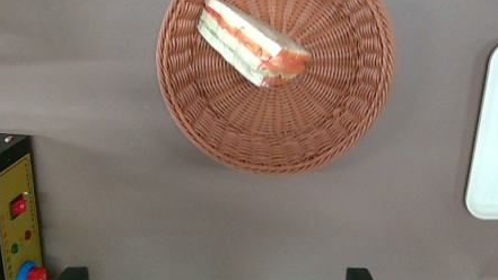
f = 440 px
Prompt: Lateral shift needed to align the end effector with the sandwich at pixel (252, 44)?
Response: It's 1.2 cm right.

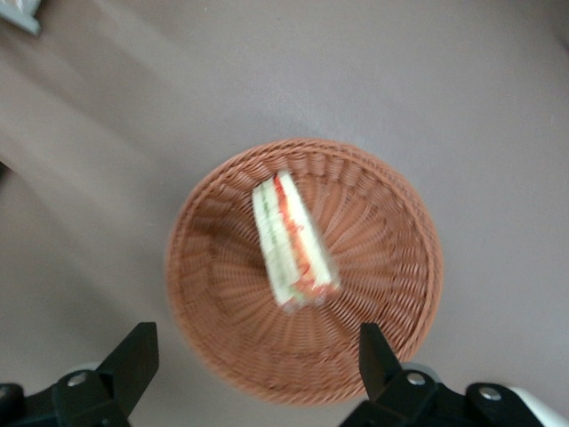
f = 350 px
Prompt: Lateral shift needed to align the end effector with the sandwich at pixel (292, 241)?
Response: It's 1.8 cm right.

